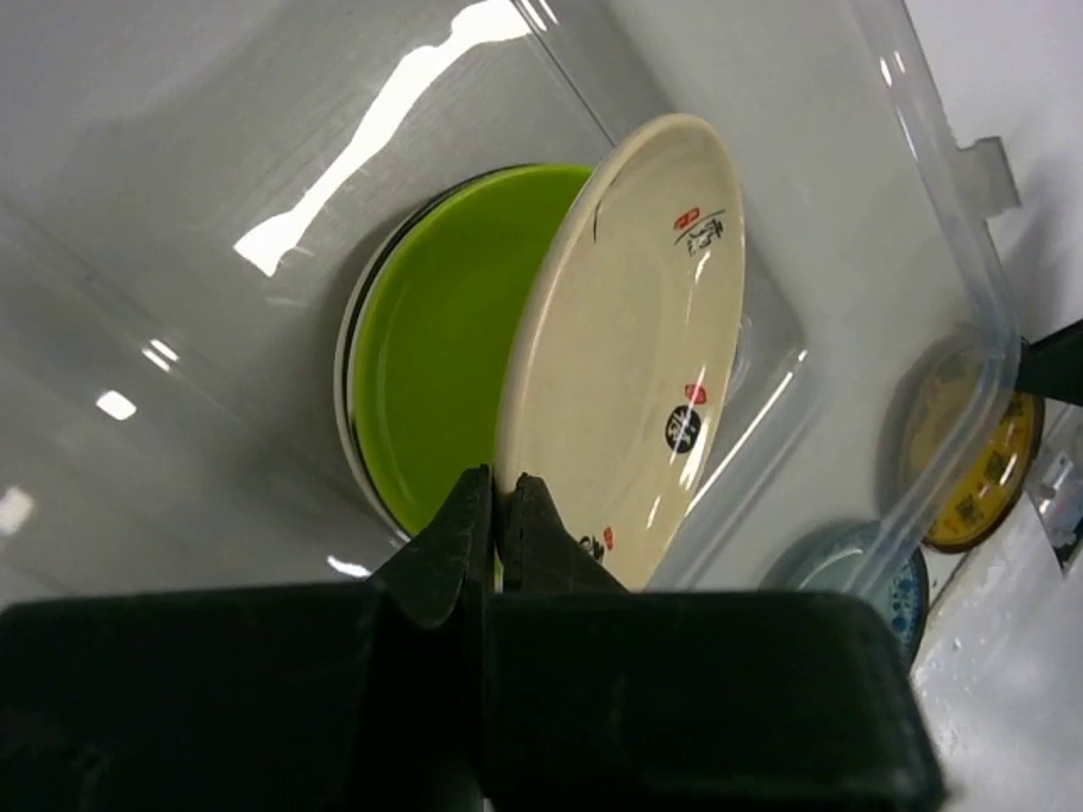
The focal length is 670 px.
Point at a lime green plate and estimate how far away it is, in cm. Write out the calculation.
Location: (437, 322)
Edges: (384, 507), (497, 173)
Size in pixels = √((497 − 384)² + (507 − 173)²) = 353 px
Actual size ≈ 11.6 cm
Distance from the camera = focal length × actual size / size in pixels = 670 × 11.6 / 353 = 22.0 cm
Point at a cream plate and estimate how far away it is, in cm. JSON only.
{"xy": [626, 339], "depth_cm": 19.5}
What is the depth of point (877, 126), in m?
0.354
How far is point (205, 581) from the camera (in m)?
0.237
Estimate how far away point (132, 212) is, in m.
0.206
